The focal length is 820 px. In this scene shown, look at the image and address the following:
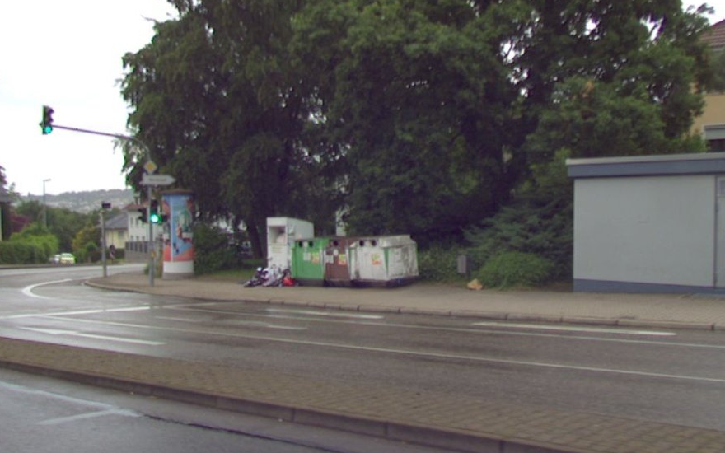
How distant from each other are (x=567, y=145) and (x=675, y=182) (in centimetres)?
583

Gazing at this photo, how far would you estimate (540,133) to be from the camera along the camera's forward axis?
25958 mm

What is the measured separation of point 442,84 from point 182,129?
11.1 meters

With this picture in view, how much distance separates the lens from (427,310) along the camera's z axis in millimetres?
19339

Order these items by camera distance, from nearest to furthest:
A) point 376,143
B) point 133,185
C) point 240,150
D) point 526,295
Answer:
point 526,295 → point 376,143 → point 240,150 → point 133,185

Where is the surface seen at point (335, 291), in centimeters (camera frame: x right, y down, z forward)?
(-83, 189, 2470)

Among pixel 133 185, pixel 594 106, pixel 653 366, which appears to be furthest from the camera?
pixel 133 185

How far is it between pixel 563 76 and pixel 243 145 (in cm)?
1524

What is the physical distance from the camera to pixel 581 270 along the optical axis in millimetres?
21528

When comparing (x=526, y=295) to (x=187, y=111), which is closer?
(x=526, y=295)

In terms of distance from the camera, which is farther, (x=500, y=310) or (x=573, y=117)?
(x=573, y=117)

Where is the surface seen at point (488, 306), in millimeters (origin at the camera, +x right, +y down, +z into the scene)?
(2903, 1814, 19211)

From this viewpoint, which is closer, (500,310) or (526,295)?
(500,310)

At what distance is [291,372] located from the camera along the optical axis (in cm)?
984

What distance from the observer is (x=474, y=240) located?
26.5 metres

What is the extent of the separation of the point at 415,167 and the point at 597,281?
7.11m

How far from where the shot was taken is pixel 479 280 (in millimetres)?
23504

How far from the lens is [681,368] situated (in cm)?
980

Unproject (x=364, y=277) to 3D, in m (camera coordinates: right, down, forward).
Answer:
(0.06, 1.52, 24.72)

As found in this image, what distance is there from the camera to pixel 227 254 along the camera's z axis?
33.0 meters

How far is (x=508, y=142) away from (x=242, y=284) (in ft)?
34.0

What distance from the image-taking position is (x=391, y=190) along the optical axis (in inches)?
1028

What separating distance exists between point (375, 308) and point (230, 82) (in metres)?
14.7
